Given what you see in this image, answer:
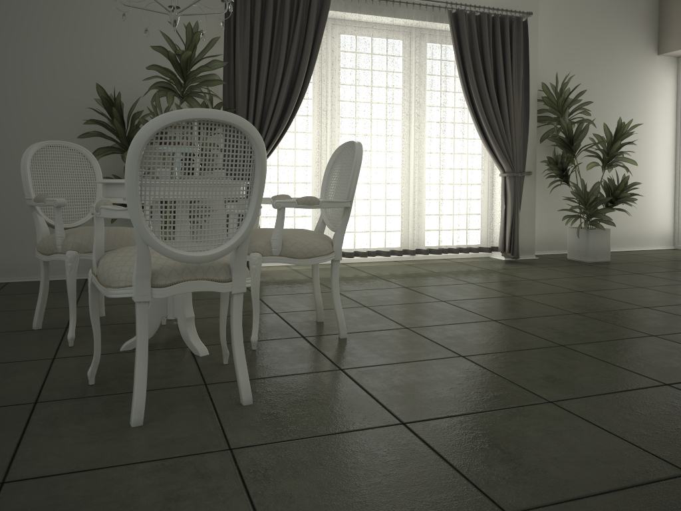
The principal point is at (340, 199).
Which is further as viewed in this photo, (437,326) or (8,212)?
(8,212)

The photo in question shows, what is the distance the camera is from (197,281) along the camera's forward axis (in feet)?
6.80

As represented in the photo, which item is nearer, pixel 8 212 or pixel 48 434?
pixel 48 434

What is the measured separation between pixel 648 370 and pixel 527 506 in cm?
141

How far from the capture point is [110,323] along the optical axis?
340 cm

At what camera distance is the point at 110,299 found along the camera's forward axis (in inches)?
162

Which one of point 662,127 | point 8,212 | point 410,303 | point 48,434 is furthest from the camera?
point 662,127

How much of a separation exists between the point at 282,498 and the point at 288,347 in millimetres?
1405

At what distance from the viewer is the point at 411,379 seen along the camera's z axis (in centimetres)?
245

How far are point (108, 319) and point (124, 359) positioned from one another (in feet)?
2.93

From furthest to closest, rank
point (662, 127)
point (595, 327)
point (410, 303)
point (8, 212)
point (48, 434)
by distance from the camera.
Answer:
point (662, 127)
point (8, 212)
point (410, 303)
point (595, 327)
point (48, 434)

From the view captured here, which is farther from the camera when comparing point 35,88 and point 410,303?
point 35,88

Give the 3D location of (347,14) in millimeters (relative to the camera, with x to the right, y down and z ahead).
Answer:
(68, -1807, 5738)

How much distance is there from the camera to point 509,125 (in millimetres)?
6108

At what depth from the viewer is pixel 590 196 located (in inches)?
246

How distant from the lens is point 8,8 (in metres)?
4.76

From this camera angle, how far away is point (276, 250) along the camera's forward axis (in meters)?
2.90

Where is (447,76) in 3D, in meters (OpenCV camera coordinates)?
(1.11, -1.28, 6.12)

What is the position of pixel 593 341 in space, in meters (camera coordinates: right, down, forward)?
(1.32, 0.74, 3.07)

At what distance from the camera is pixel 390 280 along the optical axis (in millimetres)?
5005

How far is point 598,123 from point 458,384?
580 centimetres

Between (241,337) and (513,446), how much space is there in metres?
1.00

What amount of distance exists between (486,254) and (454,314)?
10.2ft
